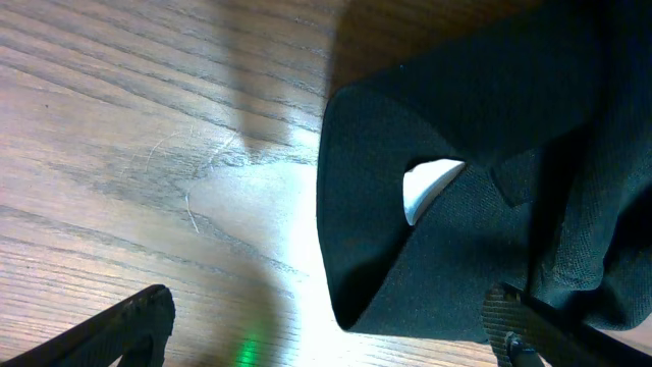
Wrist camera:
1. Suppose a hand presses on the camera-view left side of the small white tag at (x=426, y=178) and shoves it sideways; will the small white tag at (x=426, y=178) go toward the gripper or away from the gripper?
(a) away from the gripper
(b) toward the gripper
a
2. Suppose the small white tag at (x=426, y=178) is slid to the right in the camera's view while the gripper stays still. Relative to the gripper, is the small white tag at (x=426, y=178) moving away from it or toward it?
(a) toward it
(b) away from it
b
